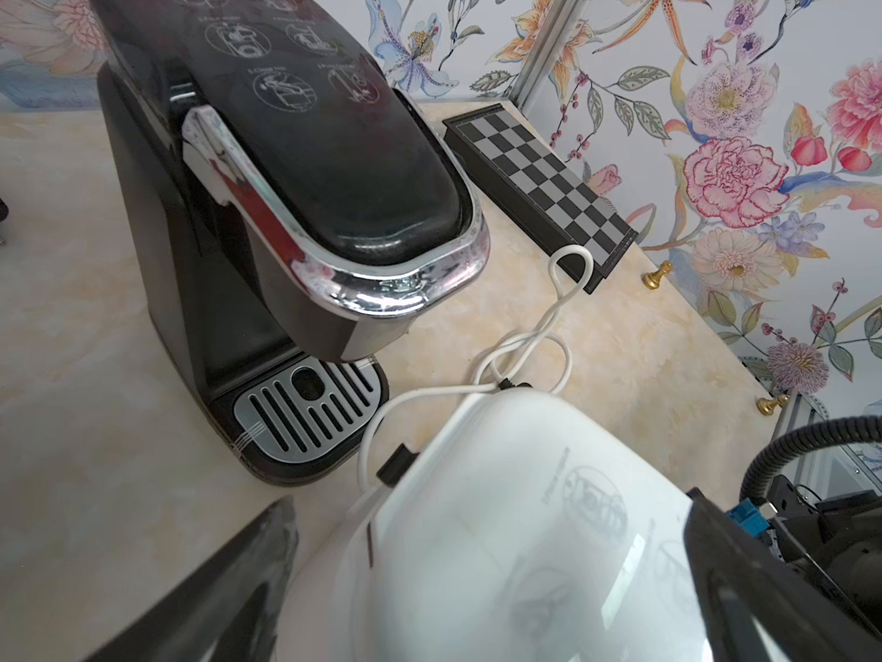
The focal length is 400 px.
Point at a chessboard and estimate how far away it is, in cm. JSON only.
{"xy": [512, 165], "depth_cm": 59.6}
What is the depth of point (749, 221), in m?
0.655
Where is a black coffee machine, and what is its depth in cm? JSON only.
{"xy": [307, 222], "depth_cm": 13.7}
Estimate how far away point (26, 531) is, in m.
0.222
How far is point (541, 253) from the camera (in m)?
0.573
